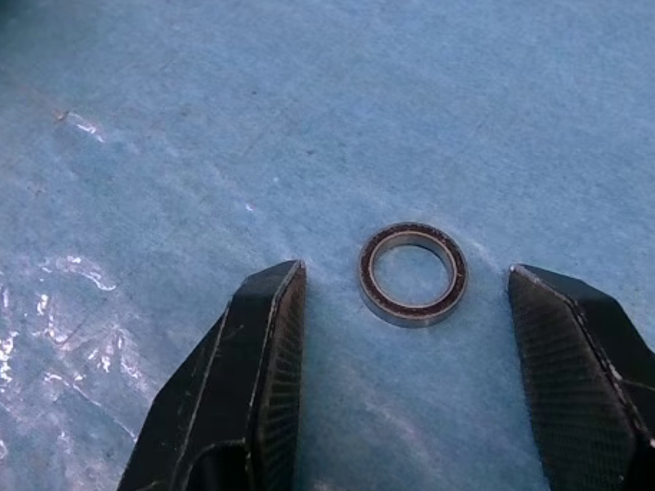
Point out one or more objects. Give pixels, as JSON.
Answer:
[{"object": "small ring", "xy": [413, 274]}]

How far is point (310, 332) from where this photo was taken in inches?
4.14

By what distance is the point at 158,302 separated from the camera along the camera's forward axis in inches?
4.32

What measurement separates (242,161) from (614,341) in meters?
0.084

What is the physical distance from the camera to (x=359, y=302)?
10.8 cm

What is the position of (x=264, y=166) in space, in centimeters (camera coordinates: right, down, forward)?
(-1.4, -1.7, 12.6)

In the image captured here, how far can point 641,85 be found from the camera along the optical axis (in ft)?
0.452

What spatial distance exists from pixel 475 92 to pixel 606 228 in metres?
0.046

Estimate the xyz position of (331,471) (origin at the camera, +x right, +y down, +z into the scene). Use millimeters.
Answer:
(1, 36, 92)

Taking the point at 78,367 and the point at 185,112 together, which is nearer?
the point at 78,367

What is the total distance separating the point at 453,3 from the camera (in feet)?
0.509

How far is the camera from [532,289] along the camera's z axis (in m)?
0.096

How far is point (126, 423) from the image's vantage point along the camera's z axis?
0.098 meters

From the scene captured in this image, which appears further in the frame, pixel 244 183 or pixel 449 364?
pixel 244 183

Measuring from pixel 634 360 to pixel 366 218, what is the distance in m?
0.060

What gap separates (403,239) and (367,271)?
0.011 meters

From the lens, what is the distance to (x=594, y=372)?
0.231 feet

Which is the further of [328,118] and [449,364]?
[328,118]
